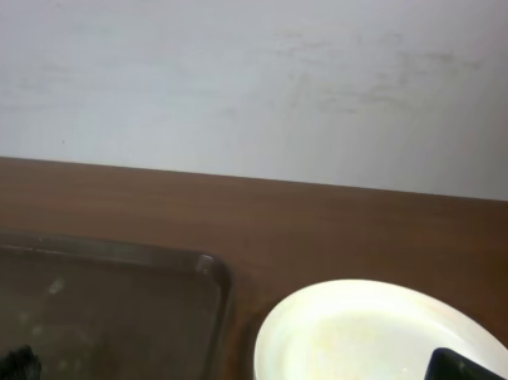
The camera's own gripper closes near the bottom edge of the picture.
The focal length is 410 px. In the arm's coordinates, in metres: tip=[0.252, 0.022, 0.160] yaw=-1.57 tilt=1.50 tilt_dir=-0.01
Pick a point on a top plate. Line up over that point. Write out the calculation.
Top plate: at (383, 363)
Where the gripper would land: below the image
Gap right in the image ≈ 0.121 m
Gap up in the image ≈ 0.151 m
Image right, in the arm's axes = (cos(yaw), sin(yaw)) = (cos(-1.57), sin(-1.57)) = (0.001, -1.000)
Image up, in the arm's axes = (-sin(yaw), cos(yaw)) = (1.000, 0.001)
Move = gap right × image right + gap up × image up = 0.121 × (0.001, -1.000) + 0.151 × (1.000, 0.001) = (0.151, -0.121) m
New position = tip + move = (0.252, 0.022) + (0.151, -0.121) = (0.403, -0.099) m
Distance to move = √(0.151² + (-0.121)²) = 0.193 m
Lined up to begin with (within 0.02 m)? 0.193 ≥ 0.02, so no
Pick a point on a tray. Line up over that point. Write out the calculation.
Tray: at (20, 306)
Where the gripper would land: below the image
Gap right in the image ≈ -0.178 m
Gap up in the image ≈ 0.206 m
Image right, in the arm's axes = (cos(yaw), sin(yaw)) = (cos(-1.57), sin(-1.57)) = (0.001, -1.000)
Image up, in the arm's axes = (-sin(yaw), cos(yaw)) = (1.000, 0.001)
Move = gap right × image right + gap up × image up = -0.178 × (0.001, -1.000) + 0.206 × (1.000, 0.001) = (0.206, 0.178) m
New position = tip + move = (0.252, 0.022) + (0.206, 0.178) = (0.458, 0.200) m
Distance to move = √(0.206² + 0.178²) = 0.272 m
Lined up to begin with (within 0.02 m)? 0.272 ≥ 0.02, so no
